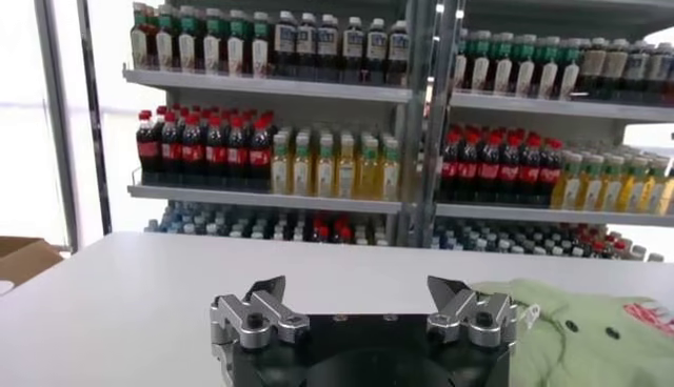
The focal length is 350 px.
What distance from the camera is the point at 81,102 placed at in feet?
5.571

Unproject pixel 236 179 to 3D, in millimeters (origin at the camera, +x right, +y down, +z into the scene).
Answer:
(-331, -65, 1144)

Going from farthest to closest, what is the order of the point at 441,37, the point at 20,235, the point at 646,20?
the point at 20,235 > the point at 646,20 > the point at 441,37

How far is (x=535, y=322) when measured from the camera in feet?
1.249

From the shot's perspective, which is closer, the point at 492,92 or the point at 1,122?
the point at 492,92

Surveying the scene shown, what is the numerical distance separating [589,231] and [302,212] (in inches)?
45.15

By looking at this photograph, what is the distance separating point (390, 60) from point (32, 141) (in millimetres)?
1848

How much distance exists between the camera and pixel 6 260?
5.094 ft

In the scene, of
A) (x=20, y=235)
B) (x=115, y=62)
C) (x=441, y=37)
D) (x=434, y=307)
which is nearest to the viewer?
(x=434, y=307)

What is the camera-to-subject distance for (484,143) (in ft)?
3.830

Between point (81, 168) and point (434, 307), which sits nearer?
point (434, 307)

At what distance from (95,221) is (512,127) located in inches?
83.56

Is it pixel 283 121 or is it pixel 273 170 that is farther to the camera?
pixel 283 121

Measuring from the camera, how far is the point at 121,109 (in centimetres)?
167.9

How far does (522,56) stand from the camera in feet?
3.620

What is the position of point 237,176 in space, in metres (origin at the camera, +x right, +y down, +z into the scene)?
(-0.326, -0.075, 1.139)

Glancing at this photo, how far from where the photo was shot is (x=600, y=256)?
123.7 cm

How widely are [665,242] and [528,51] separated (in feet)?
4.720

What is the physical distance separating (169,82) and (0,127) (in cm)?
134.5

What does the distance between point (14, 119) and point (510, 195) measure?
230.4 centimetres

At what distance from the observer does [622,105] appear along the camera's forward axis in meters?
1.100

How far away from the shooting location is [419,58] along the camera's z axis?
3.417ft

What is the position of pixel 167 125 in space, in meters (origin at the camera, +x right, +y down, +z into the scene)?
(-0.538, -0.234, 1.099)
